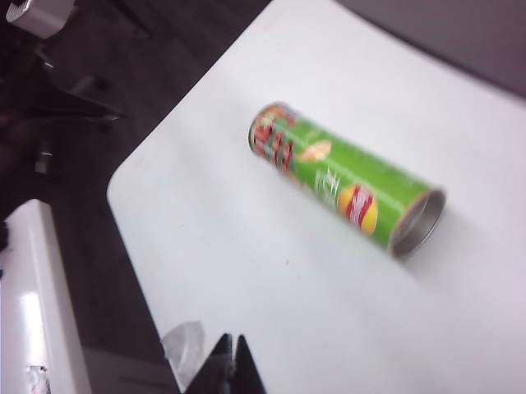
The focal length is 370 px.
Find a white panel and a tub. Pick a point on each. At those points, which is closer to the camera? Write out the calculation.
White panel: pixel (33, 313), depth ≈ 47.4 cm
Tub: pixel (345, 176), depth ≈ 33.1 cm
Compare the depths: 33.1 < 47.4
Closer to the camera: tub
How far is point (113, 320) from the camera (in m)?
1.503
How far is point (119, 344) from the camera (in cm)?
143.8
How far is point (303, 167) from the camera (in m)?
0.365
